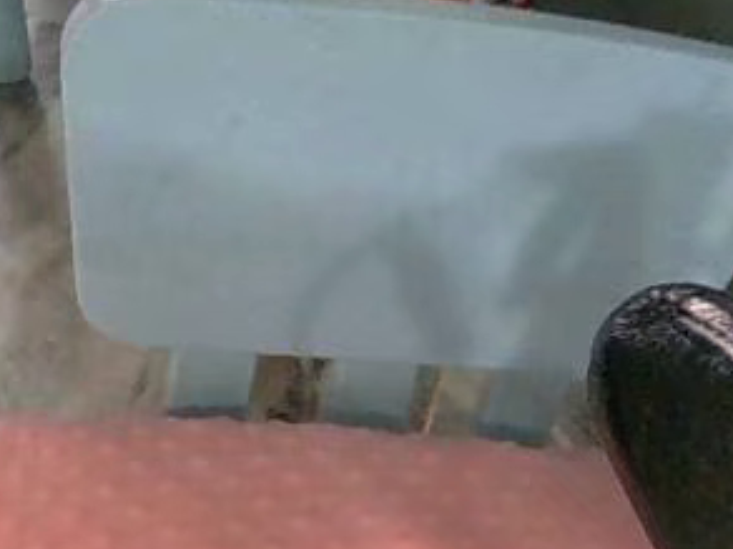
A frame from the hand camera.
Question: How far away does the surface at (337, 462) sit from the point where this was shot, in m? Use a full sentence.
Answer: The surface at (337, 462) sits 0.51 m from the camera.

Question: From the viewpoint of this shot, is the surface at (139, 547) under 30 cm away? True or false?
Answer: false

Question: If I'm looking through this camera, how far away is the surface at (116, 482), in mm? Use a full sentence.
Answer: The surface at (116, 482) is at a depth of 481 mm.

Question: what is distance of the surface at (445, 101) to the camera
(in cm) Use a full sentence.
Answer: The camera sees the surface at (445, 101) at a depth of 47 cm.

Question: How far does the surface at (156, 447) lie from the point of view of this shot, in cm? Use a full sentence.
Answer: The z-distance from the camera to the surface at (156, 447) is 50 cm.

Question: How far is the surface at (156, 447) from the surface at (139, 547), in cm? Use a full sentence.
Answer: The Euclidean distance from the surface at (156, 447) to the surface at (139, 547) measures 6 cm.

